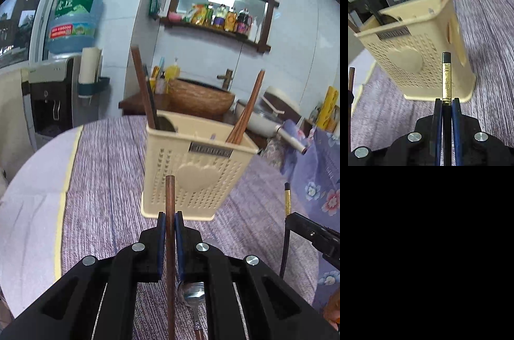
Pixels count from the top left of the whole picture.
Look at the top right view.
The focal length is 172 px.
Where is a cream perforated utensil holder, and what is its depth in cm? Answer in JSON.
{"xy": [415, 58], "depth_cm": 22.2}
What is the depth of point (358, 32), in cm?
23.0
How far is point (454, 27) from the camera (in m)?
0.22
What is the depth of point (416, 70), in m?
0.24
